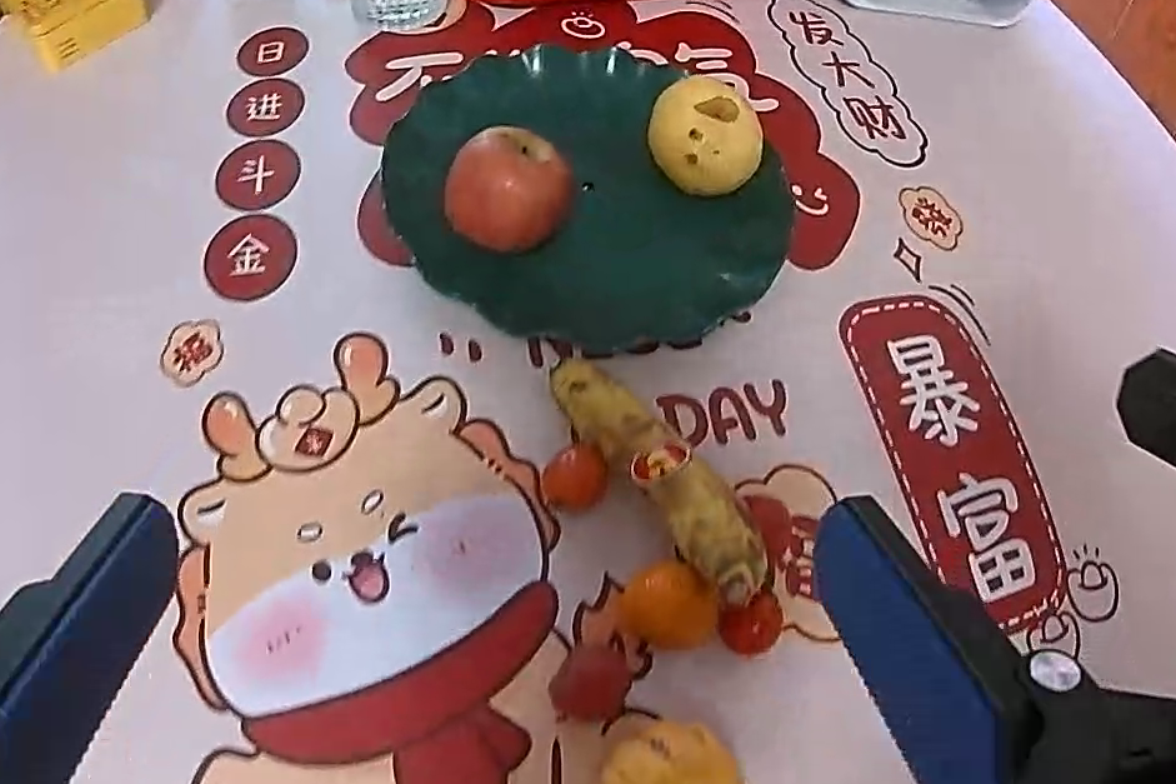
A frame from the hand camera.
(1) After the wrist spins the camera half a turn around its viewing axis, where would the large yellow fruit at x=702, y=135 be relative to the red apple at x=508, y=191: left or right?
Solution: Left
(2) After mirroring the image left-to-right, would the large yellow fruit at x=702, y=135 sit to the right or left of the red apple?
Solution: Left
